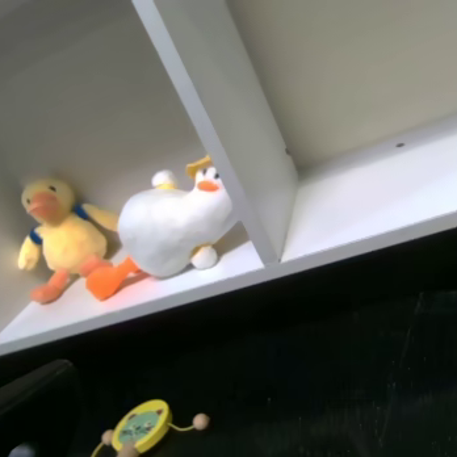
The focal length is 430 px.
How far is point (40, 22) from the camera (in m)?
0.410
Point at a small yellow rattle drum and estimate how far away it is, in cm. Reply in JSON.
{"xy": [143, 427], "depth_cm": 34.0}
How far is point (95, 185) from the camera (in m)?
0.485
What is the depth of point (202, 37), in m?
0.308
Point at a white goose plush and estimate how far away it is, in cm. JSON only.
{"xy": [175, 221], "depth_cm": 34.4}
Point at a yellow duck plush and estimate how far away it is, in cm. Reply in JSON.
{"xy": [67, 238], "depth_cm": 44.8}
